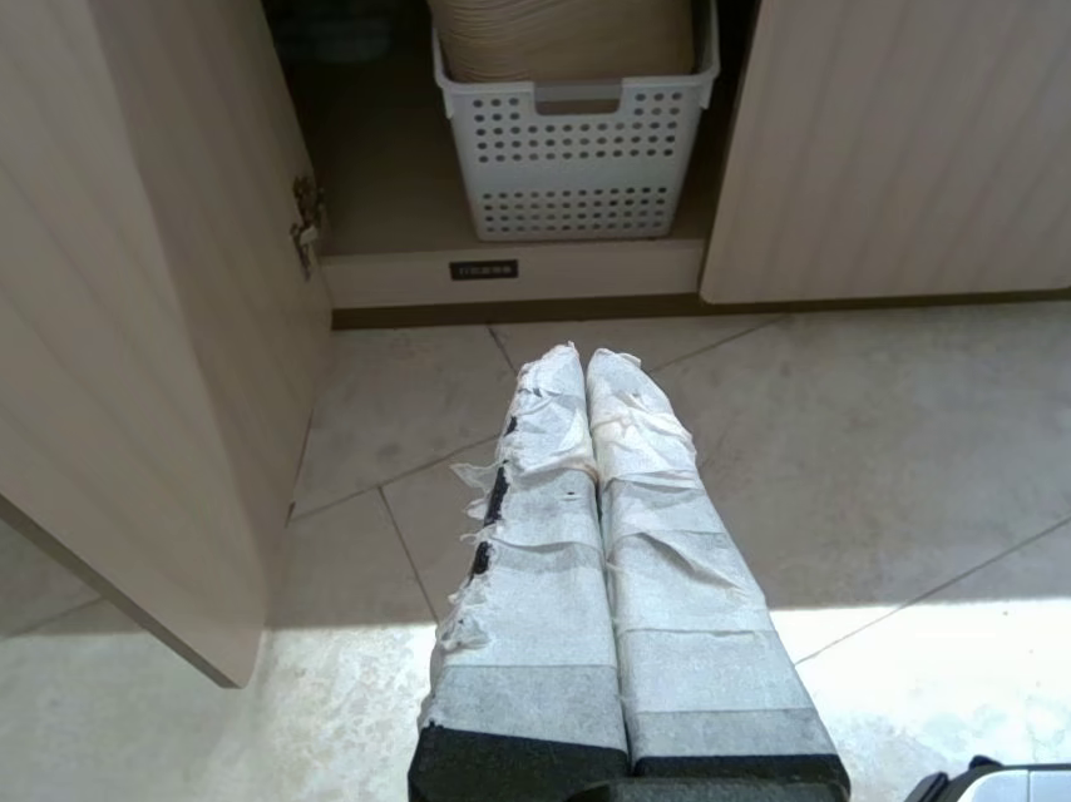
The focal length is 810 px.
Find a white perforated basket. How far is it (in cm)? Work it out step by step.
Position in the image: (572, 172)
Endpoints: (457, 147), (702, 112)
Apparent size = √((702 - 457)² + (147 - 112)²) = 247 px
Real size ≈ 23.6 cm
Distance = focal length × real size / apparent size = 810 × 23.6 / 247 = 77.4 cm
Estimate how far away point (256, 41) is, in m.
0.679
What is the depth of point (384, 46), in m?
1.103
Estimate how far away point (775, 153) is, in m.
0.710
